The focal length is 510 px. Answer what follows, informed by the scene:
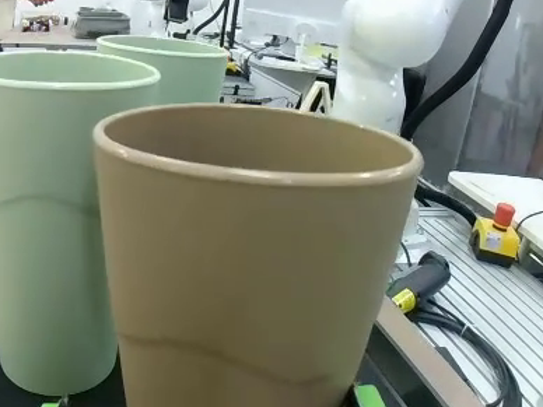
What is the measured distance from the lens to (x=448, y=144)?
350.2 cm

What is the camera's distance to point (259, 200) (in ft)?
0.307

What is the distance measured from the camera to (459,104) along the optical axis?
3353mm

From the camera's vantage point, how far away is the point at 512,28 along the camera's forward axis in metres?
2.781

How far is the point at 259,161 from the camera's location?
0.163 meters

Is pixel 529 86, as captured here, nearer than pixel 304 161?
No

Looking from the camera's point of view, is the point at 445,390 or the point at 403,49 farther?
the point at 403,49

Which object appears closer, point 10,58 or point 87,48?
point 10,58

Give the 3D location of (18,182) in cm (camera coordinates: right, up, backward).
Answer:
(-9.3, 0.9, -17.1)

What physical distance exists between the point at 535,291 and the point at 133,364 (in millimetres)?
824

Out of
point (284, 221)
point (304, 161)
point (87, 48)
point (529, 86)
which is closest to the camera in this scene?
point (284, 221)

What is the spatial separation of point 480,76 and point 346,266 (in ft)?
11.153

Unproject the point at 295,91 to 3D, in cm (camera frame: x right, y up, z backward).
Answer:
(12.4, 54.2, -242.3)

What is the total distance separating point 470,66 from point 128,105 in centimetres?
61.2

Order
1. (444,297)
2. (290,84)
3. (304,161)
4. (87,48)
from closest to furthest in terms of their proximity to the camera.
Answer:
(304,161) → (444,297) → (87,48) → (290,84)

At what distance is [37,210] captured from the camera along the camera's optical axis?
178 millimetres

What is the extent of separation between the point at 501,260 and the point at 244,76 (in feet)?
5.941

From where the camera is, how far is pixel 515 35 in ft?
9.108

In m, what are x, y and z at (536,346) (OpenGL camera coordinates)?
(0.375, -0.190, -0.625)

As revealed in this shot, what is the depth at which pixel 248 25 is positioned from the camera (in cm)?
234.1

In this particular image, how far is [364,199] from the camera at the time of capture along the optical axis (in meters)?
0.100

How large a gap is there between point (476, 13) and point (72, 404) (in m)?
3.603

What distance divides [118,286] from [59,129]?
0.077 meters
